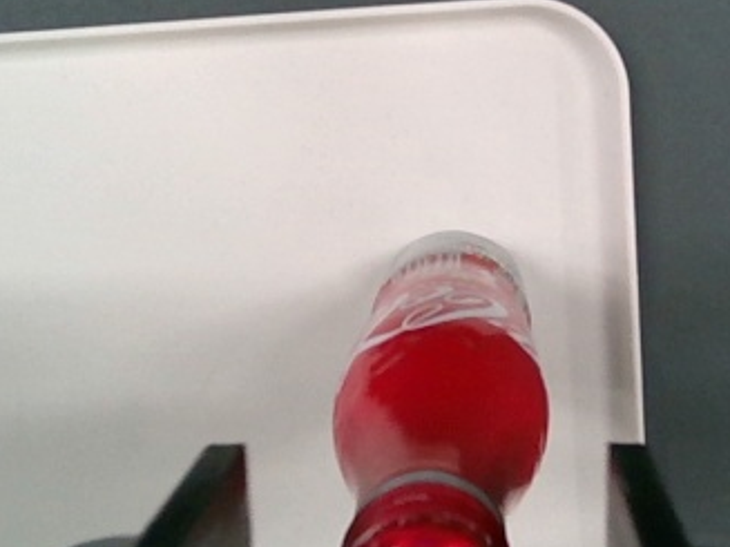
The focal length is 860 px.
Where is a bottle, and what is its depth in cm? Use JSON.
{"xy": [443, 405], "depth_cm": 18.6}
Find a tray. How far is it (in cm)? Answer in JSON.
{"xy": [54, 262], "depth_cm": 30.6}
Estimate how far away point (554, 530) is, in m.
0.319
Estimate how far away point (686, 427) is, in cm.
31.8
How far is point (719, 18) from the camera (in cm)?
30.4
